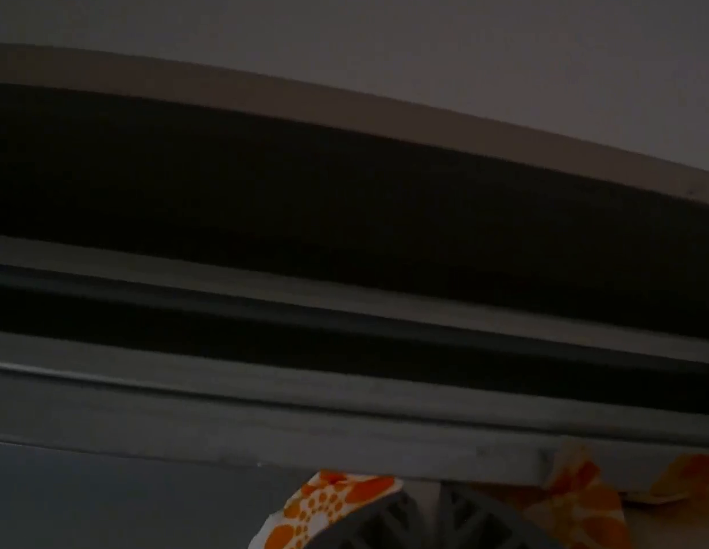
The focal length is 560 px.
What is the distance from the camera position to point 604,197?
4.55 inches

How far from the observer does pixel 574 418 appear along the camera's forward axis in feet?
0.39

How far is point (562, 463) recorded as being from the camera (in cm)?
11.0

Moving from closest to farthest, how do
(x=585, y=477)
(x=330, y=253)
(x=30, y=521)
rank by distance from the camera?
(x=585, y=477)
(x=330, y=253)
(x=30, y=521)

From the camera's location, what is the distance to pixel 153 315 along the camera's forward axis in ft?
0.40

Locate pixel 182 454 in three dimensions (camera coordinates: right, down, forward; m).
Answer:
(-0.033, 0.034, 0.107)

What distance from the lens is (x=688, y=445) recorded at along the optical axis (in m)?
0.12

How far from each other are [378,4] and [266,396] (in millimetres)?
167

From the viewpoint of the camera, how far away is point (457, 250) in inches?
5.04

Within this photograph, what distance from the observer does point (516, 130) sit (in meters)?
0.12

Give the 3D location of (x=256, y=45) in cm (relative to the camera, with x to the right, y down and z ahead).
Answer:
(-3.4, -7.9, 19.9)

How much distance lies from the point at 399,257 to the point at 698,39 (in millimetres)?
219

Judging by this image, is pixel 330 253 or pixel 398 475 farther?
pixel 330 253

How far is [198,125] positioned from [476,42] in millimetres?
144

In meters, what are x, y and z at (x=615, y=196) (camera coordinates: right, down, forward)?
(0.056, -0.018, 0.115)

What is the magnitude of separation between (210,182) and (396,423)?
0.06m

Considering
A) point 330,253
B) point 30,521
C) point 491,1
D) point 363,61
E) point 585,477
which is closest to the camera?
point 585,477

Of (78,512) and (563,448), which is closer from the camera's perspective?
(563,448)

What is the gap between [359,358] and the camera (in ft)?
0.40

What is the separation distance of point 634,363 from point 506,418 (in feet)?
0.13

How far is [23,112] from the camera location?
0.11m

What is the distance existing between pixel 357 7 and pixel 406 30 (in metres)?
0.02

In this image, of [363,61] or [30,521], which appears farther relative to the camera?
[363,61]
